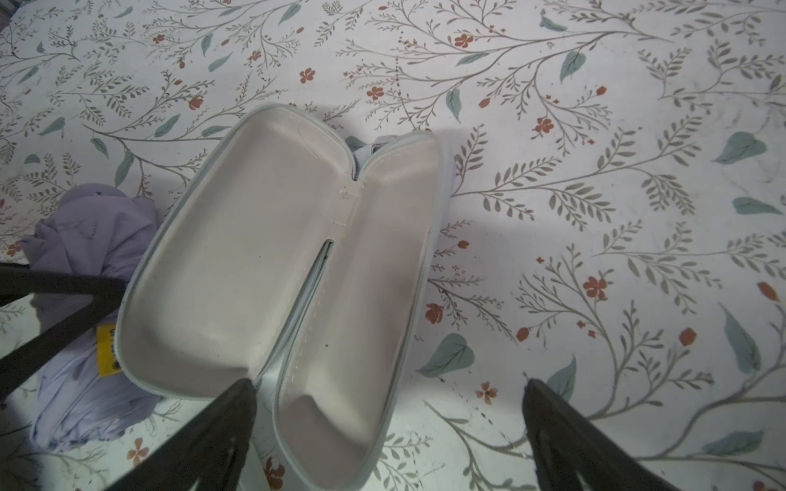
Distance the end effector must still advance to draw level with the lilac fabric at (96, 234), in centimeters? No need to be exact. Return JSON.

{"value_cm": 10}

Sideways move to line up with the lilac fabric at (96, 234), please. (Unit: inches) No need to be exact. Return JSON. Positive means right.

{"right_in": -8}

